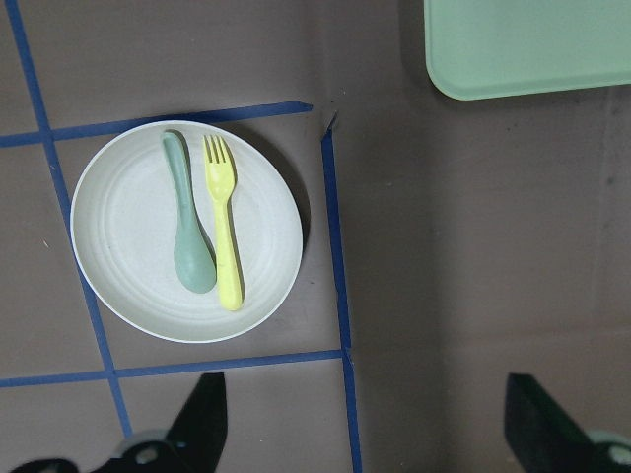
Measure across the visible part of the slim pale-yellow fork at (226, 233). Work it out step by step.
Actual span ≈ 15.9 cm
Endpoints: (216, 136), (234, 309)
Span in pixels = √((234 − 216)² + (309 − 136)²) = 174 px
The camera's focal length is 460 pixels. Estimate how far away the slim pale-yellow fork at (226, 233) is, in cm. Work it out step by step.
Distance = focal length × actual span / span in pixels = 460 × 15.9 / 174 = 42.0 cm
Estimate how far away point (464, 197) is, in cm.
41.2
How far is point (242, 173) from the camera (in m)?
0.40
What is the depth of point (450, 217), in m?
0.42
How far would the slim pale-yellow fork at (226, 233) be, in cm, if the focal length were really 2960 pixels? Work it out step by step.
Distance = focal length × actual span / span in pixels = 2960 × 15.9 / 174 = 270.5 cm
